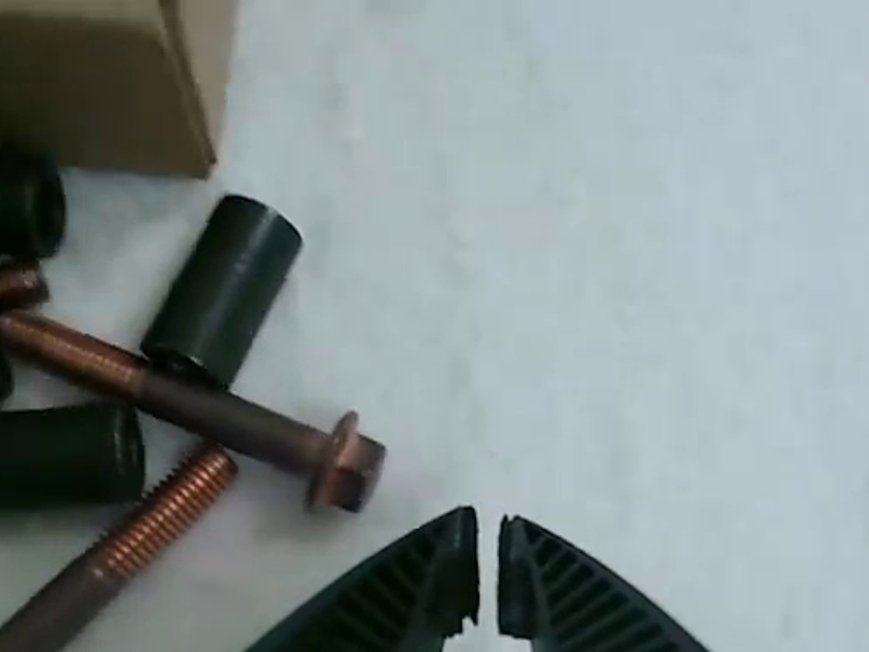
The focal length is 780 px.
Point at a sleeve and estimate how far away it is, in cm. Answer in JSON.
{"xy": [221, 287], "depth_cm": 14.0}
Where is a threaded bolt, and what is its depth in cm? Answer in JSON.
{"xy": [86, 583], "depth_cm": 12.8}
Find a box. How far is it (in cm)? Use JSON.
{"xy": [86, 79], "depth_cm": 12.8}
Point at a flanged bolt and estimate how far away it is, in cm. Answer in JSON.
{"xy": [188, 402], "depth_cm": 13.9}
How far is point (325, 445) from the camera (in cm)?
14.1
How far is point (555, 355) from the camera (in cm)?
17.2
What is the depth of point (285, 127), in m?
0.171
